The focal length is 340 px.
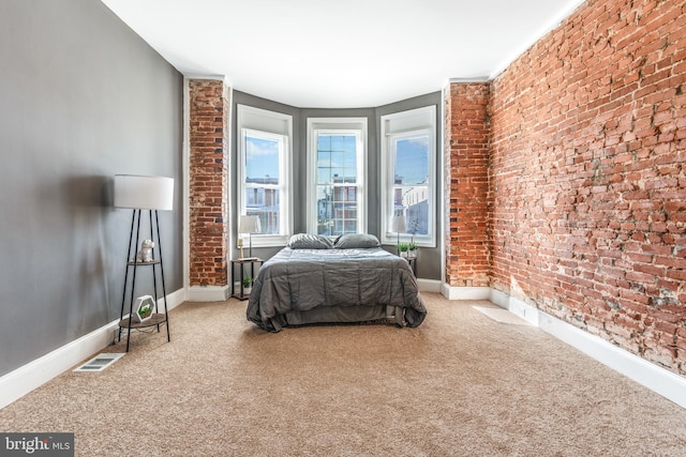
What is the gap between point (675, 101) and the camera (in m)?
2.14

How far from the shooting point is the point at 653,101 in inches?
90.1

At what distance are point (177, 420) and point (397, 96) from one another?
4.98m

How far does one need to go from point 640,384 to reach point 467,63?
3666mm

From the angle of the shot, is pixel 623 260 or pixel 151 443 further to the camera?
pixel 623 260

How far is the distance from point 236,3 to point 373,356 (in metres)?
3.24

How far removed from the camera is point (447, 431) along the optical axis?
5.85 ft

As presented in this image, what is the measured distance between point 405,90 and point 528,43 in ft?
5.80

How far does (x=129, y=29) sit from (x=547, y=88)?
4212 millimetres

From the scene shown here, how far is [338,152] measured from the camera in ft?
19.3

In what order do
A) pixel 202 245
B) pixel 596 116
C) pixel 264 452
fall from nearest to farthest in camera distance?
1. pixel 264 452
2. pixel 596 116
3. pixel 202 245

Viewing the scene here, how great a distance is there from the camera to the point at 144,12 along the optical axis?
311 cm

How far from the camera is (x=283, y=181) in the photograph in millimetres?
5680

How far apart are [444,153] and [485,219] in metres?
1.12

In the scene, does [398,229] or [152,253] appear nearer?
[152,253]

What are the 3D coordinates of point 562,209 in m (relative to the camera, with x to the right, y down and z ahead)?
(2.05, -0.18, 3.18)

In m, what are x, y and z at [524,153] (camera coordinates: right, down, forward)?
(2.05, -0.85, 3.83)

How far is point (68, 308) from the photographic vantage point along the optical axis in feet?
8.52

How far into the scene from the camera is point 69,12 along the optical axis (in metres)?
2.60

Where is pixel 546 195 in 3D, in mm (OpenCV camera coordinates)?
(2052, -336, 3432)

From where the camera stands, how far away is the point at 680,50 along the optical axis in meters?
2.12

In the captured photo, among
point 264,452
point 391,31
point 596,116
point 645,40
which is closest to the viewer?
point 264,452

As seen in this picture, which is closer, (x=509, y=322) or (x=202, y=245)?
(x=509, y=322)
